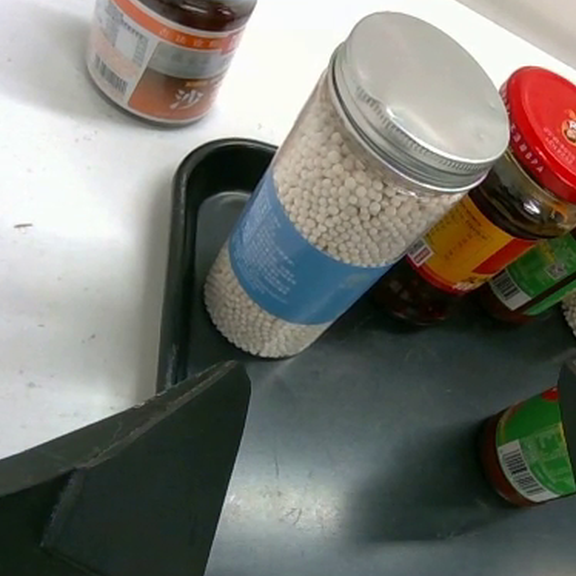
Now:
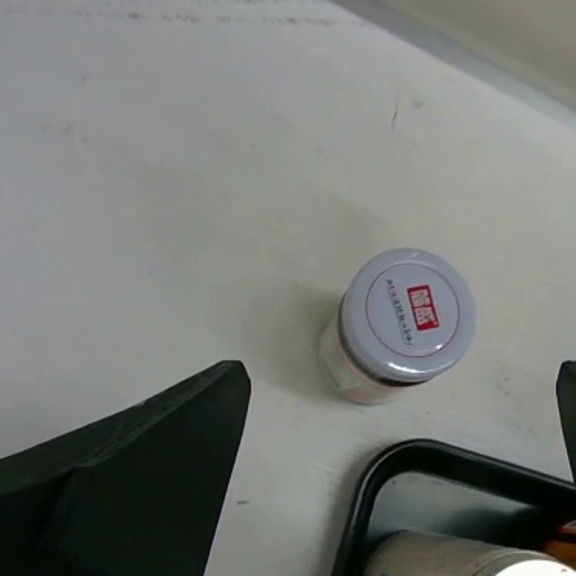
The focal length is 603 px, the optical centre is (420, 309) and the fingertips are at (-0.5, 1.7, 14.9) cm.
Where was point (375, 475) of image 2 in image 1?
[191, 180]
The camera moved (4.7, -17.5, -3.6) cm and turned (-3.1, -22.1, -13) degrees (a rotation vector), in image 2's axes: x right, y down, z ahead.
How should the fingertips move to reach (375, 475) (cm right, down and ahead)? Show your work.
Same point in image 1: (191, 180)
Lens distortion: small
With the camera's turn undone = (191, 180) rotated by (3.1, 22.1, 13) degrees = (467, 133)
Parallax in y = 133 − 475 = -342 px
Pixels from centre = 133 − 309 = -176 px
Depth = (focal length × move down − pixels from centre × move ahead) ÷ parallax = (603 × (-17.5) − (-176) × (-3.6)) ÷ (-342) = (-10552.5 − 633.6) ÷ (-342) = -11186.1 ÷ (-342) = 32.7 cm
Right of the camera = (x − centre x) × depth ÷ focal length = (375 − 420) × 32.7 ÷ 603 = -2.4 cm
Down from the camera = (y − centre y) × depth ÷ focal length = (475 − 309) × 32.7 ÷ 603 = 9.0 cm
From the fingertips = (right, down, depth) − fingertips = (-2.4, 9.0, 32.7) − (-0.5, 1.7, 14.9) = (-1.9, 7.3, 17.8) cm
Would the fingertips close on that exact spot? no
